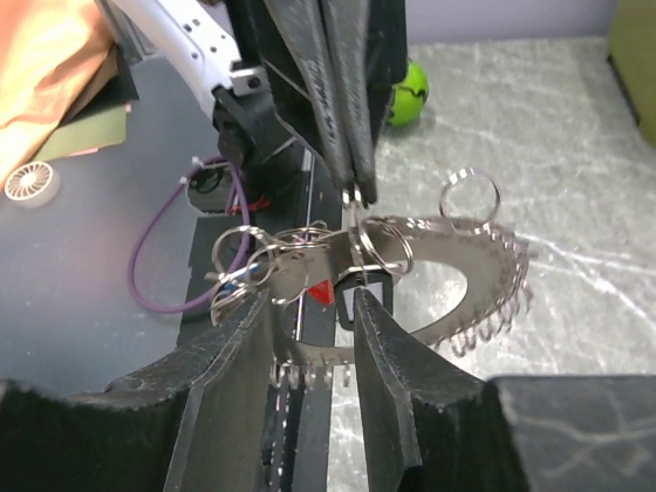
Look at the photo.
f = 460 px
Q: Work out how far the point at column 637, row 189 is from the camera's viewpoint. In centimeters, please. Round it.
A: 50 centimetres
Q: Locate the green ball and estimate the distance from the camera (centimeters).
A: column 412, row 91, 53 centimetres
